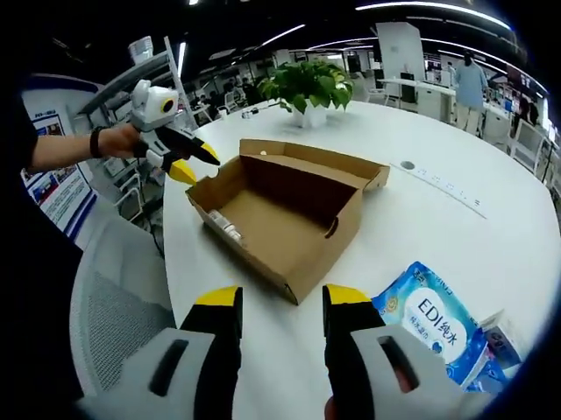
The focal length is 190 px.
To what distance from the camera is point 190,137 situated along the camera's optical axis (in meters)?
0.28

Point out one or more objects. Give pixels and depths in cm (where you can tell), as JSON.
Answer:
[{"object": "small white carton", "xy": [500, 337]}, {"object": "box", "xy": [311, 249], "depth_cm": 17.9}, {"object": "potted plant", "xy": [307, 83], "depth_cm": 54.0}, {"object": "tube", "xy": [226, 226]}, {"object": "socket strip", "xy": [444, 185]}, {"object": "grey chair", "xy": [110, 306]}]

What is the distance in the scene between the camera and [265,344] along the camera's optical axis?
0.603ft

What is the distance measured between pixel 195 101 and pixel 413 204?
6.39 m

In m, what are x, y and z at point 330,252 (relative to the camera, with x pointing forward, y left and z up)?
(0.217, -0.061, -0.056)

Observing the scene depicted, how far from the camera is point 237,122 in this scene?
112.0cm

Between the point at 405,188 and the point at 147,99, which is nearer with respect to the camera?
the point at 147,99

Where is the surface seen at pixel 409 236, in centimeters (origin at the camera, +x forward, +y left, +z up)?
(24.4, -20.7, -4.8)

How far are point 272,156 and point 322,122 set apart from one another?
37.5cm

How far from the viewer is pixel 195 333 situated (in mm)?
56

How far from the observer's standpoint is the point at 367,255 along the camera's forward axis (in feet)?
0.81

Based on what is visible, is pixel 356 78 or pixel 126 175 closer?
pixel 126 175

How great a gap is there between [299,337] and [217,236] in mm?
244

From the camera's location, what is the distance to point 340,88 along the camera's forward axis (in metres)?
0.55

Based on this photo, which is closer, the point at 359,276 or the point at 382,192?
the point at 359,276

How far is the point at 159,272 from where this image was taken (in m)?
0.32

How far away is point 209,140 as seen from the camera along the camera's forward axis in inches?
37.58

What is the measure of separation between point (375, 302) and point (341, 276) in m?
0.08
